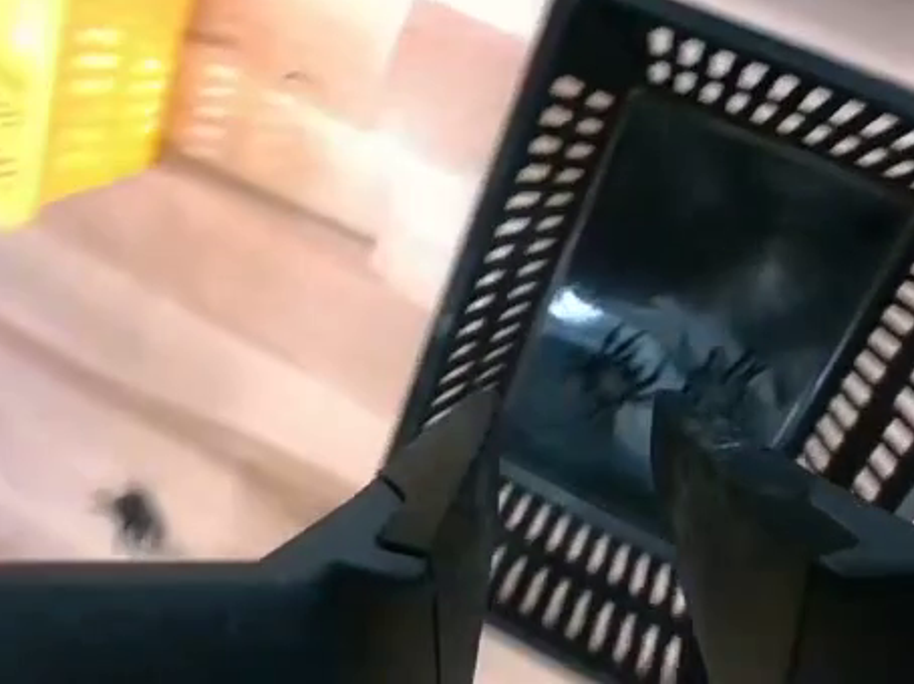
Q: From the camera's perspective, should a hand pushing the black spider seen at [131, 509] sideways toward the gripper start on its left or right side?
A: left
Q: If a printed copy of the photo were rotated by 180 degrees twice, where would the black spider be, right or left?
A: left
